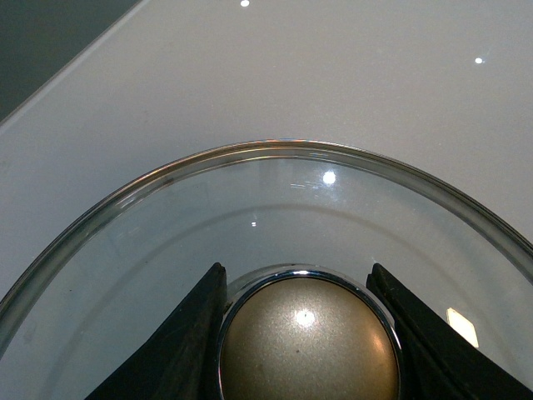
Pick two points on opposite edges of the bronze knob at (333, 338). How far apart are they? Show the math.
Real size ≈ 4.0 cm
Edge pixels: (221, 338), (395, 338)
Size in pixels = 395 − 221 = 174 px
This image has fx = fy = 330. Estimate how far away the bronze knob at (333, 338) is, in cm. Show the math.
Depth = focal length × real size / size in pixels = 330 × 4.0 / 174 = 7.6 cm
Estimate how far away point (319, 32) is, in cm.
28.2
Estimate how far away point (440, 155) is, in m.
0.212
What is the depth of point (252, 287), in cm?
8.1
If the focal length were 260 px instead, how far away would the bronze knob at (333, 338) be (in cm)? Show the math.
Depth = focal length × real size / size in pixels = 260 × 4.0 / 174 = 6.0 cm
